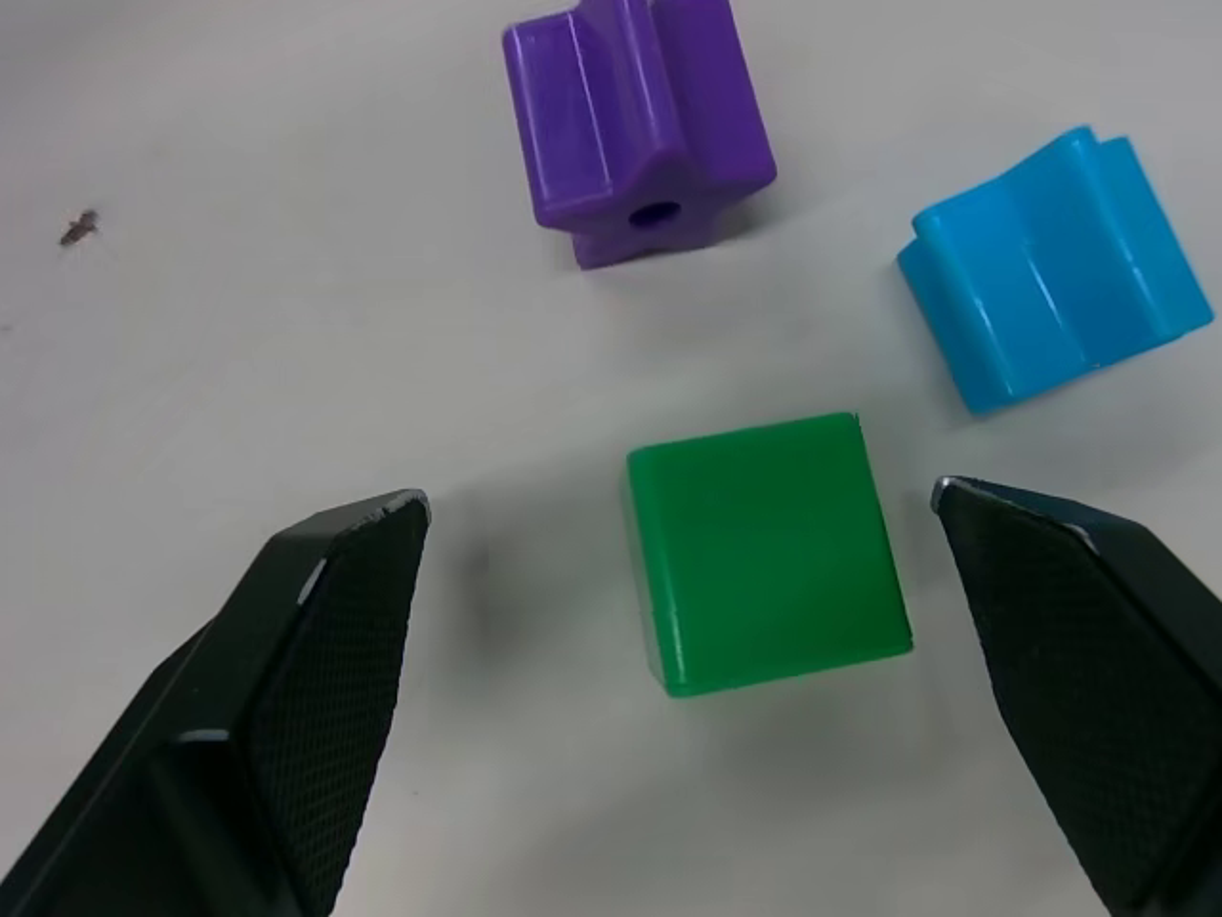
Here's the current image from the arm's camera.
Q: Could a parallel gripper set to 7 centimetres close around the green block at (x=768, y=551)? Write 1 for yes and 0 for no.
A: 1
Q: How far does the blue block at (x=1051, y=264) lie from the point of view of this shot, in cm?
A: 10.0 centimetres.
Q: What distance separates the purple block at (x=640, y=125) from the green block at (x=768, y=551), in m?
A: 0.053 metres.
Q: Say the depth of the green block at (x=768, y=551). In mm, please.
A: 89 millimetres.
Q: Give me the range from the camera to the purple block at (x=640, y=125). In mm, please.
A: 90 millimetres.
